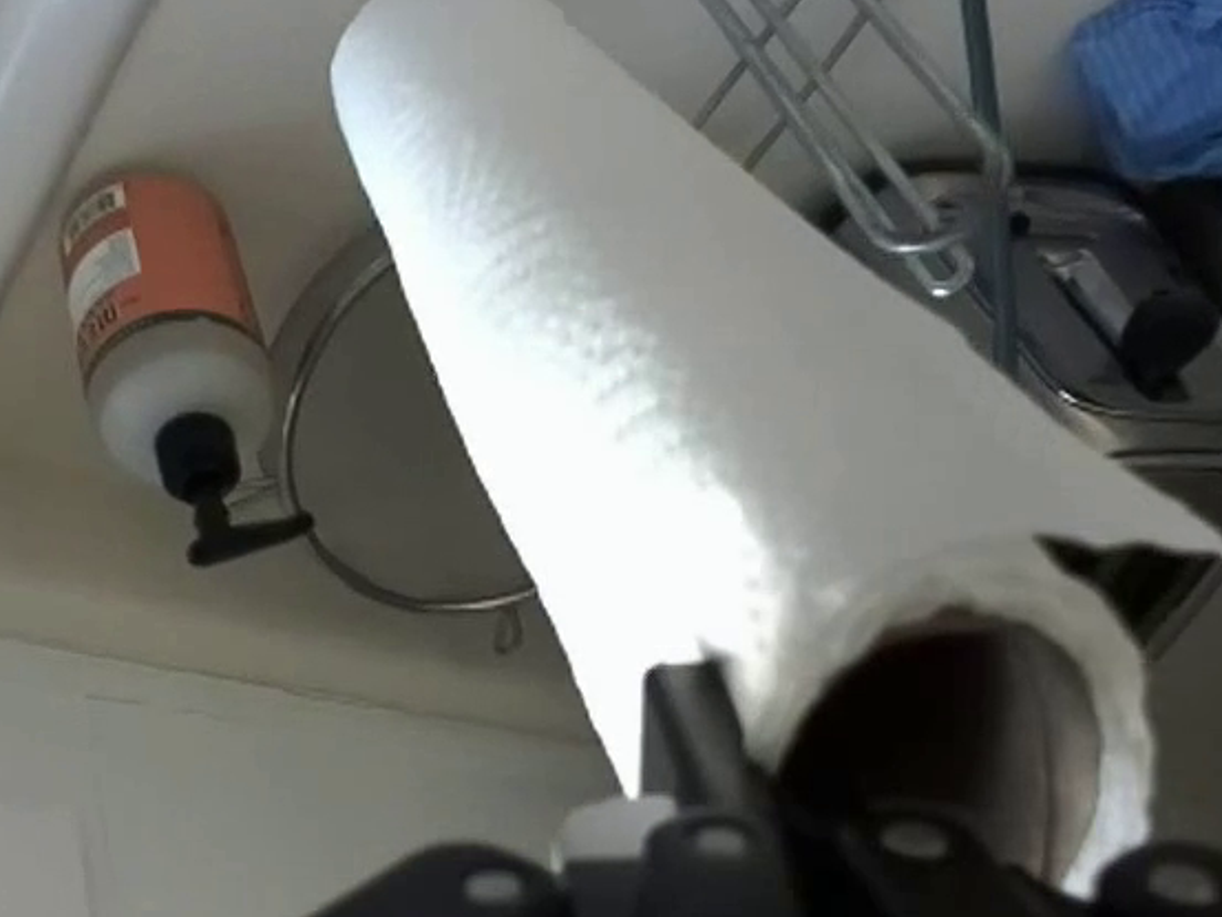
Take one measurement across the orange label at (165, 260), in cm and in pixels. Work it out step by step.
Actual size ≈ 6.2 cm
Endpoints: (64, 286), (232, 244)
Size in pixels = sqrt((232 - 64)^2 + (286 - 244)^2) = 173 px
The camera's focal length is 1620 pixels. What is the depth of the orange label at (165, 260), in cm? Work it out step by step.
Distance from the camera = focal length * actual size / size in pixels = 1620 * 6.2 / 173 = 58.1 cm
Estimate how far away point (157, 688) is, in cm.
69.2
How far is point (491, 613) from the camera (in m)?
0.764
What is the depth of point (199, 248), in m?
0.583
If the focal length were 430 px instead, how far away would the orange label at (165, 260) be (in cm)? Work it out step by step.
Distance from the camera = focal length * actual size / size in pixels = 430 * 6.2 / 173 = 15.4 cm
